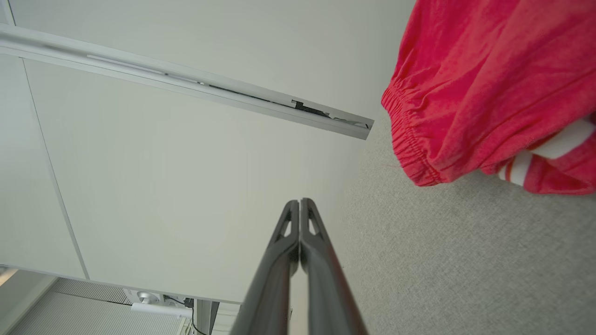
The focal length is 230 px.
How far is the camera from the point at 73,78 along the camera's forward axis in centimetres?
62.1

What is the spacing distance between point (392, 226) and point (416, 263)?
0.054 meters

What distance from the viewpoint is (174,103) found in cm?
66.4

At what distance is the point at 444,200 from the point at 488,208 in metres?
0.040

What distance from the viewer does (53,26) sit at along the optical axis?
560 mm

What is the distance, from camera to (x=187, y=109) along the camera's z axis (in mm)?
673

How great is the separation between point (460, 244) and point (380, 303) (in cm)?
12.2

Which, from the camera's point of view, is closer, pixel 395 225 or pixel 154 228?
pixel 395 225

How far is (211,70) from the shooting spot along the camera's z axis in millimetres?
628

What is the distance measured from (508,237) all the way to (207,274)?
3.646 ft

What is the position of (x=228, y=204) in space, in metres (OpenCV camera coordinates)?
(-0.254, 0.069, 0.849)

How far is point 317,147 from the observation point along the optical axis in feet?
2.414

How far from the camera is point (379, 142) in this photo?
357 mm

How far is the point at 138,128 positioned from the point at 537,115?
2.820 ft

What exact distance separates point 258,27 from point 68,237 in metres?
1.089

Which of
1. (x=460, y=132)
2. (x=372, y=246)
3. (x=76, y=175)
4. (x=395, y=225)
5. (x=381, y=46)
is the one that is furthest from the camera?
(x=76, y=175)

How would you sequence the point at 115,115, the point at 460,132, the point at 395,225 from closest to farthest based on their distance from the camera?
1. the point at 460,132
2. the point at 395,225
3. the point at 115,115

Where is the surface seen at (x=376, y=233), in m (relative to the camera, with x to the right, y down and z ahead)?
(0.101, 0.060, 0.290)

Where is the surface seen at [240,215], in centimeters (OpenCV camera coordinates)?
(-21.7, 11.2, 87.5)

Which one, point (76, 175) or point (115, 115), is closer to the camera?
point (115, 115)

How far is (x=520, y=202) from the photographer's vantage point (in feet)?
0.451

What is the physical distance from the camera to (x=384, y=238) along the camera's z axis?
26.9cm
